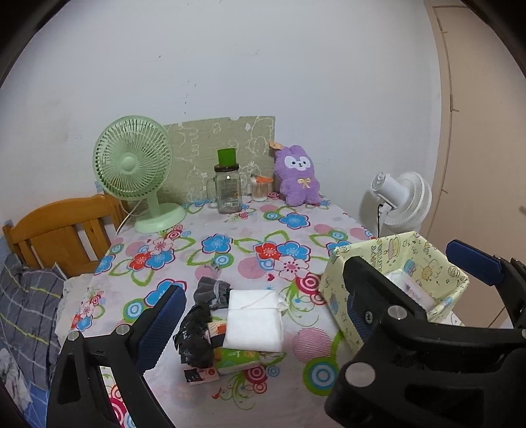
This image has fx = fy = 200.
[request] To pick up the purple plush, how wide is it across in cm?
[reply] Maybe 11.6 cm.
